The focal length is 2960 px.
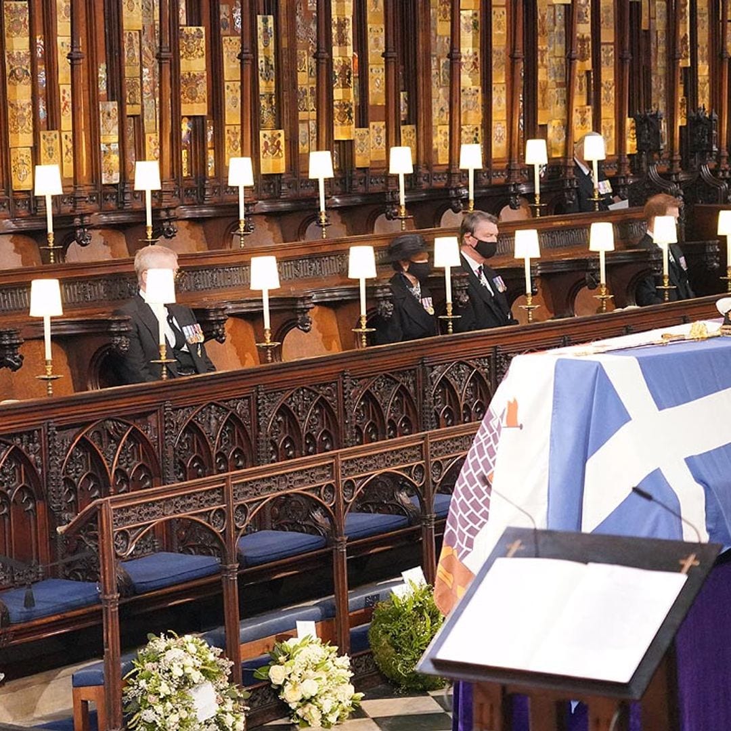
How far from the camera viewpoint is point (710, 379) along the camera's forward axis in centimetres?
636

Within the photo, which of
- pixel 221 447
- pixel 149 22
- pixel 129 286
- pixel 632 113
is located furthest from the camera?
pixel 632 113

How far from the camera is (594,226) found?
17.3 metres

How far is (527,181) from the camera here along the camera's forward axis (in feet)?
77.2

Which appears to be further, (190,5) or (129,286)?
(190,5)

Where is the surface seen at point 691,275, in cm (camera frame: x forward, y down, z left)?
(2129, -65, -235)

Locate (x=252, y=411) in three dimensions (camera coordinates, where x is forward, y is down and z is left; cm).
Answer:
(1209, 19, 46)

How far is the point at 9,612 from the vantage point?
9.83 meters

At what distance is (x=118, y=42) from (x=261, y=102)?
2211 mm

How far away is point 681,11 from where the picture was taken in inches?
1053

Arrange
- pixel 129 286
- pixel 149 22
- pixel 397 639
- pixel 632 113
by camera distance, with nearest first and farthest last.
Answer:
pixel 397 639 < pixel 129 286 < pixel 149 22 < pixel 632 113

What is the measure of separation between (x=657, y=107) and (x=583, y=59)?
7.44 feet

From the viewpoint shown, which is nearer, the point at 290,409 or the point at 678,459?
the point at 678,459

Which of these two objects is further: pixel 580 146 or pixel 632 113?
pixel 632 113

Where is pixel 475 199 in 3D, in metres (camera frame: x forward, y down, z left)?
(22.95, -1.29, -0.85)

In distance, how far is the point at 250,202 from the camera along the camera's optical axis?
1994cm

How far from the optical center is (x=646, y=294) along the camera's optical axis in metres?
18.8

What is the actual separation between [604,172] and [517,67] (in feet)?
6.09

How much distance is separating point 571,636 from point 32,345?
34.4ft

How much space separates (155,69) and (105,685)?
10720 mm

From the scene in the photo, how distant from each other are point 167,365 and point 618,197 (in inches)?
412

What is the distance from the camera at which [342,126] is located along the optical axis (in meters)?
21.5

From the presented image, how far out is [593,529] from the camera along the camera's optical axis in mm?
5919
